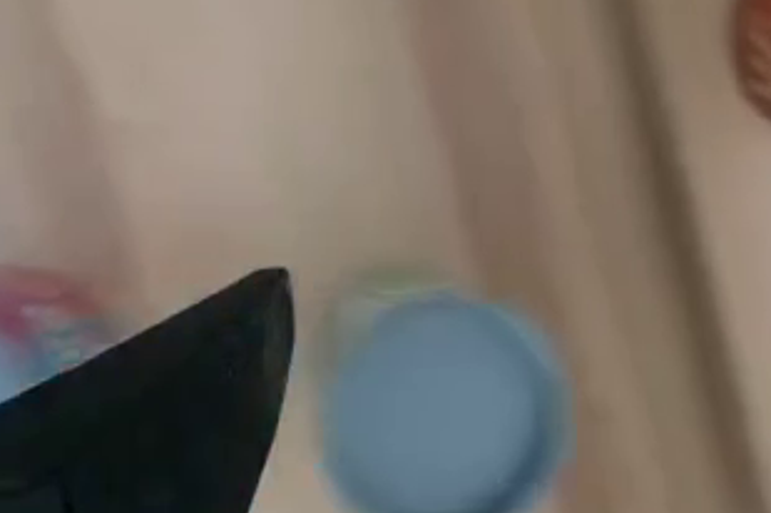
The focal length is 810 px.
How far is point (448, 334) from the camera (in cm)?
20.1
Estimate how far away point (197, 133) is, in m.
0.265
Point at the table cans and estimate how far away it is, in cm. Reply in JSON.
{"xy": [436, 404], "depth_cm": 19.9}
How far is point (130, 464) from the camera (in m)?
0.066
